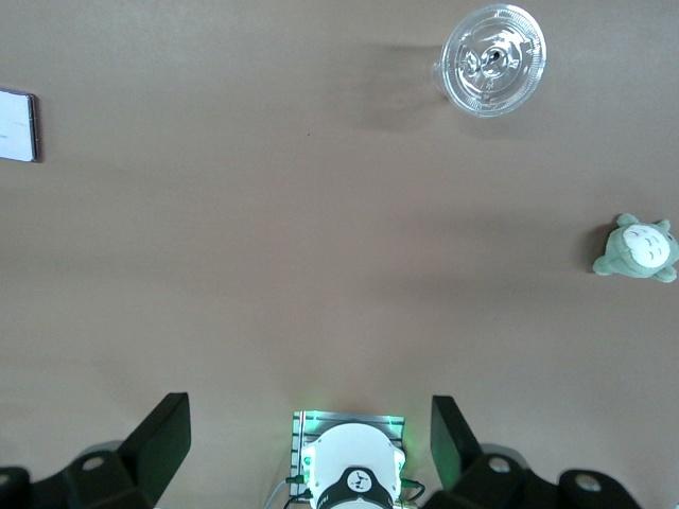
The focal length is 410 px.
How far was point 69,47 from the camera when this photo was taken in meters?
0.503

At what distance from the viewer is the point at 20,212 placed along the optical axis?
578 millimetres

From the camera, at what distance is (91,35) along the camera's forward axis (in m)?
0.499

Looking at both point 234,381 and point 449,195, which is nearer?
point 449,195

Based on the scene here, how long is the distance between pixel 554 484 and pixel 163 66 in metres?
0.577

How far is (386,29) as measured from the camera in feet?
1.641

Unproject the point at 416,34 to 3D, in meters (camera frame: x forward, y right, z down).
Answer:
(0.502, 0.091, -0.273)

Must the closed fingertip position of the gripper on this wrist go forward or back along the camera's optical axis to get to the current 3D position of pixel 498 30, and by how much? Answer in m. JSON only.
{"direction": "forward", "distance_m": 0.210}

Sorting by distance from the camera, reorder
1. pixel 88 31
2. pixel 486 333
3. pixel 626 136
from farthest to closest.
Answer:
pixel 486 333
pixel 626 136
pixel 88 31

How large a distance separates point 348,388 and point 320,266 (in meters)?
0.227

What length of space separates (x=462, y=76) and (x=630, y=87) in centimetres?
29.6

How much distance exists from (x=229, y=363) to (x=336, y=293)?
8.57 inches

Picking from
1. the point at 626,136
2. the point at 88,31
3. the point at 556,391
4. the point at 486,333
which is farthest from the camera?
the point at 556,391

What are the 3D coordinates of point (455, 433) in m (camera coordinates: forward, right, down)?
(0.120, 0.033, 0.052)

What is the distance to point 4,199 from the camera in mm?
570

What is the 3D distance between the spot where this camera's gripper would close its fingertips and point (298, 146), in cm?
44.0

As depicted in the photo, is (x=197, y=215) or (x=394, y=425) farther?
(x=394, y=425)

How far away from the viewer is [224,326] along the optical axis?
647 mm

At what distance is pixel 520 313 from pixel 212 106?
54.2 centimetres

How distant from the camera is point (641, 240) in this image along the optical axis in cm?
54.2

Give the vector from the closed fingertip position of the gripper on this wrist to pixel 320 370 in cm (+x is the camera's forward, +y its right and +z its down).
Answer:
(51.4, -2.4, 12.9)

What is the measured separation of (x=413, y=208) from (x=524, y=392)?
0.386 metres

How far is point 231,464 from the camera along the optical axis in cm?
75.1

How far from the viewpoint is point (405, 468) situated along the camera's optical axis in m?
0.756

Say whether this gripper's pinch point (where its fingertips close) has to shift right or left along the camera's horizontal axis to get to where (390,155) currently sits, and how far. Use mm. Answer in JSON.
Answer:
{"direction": "right", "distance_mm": 77}

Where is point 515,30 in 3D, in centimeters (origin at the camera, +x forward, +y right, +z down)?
(37.2, 15.8, -20.7)

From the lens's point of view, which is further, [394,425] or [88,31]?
[394,425]
